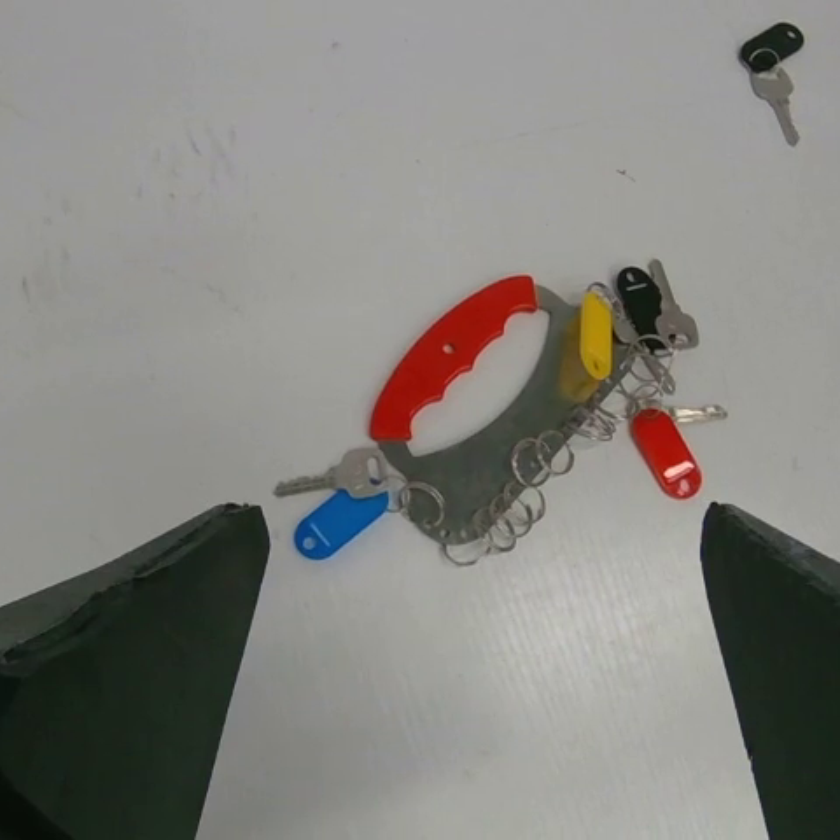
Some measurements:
To crop the red grip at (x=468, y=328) out of this picture while leaving the yellow-headed key at (x=597, y=349) in, which edge, right or left, should the crop come from?
Left
If a tool sweeps the red grip rightward in the camera image, does the red grip get closer to the yellow-headed key at (x=597, y=349)?
Yes
